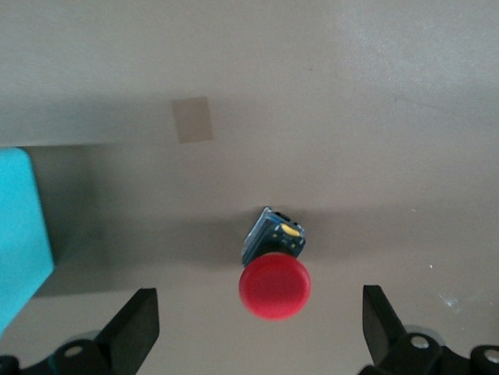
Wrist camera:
<question>Give a pixel on the cyan box, and its distance along the optical axis in cm.</question>
<answer>column 19, row 231, 21.2 cm</answer>
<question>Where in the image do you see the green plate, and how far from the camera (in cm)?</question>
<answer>no green plate visible</answer>
<question>How far forward of the tool tip is the red button, along the tool axis, in cm?</question>
<answer>1.7 cm</answer>
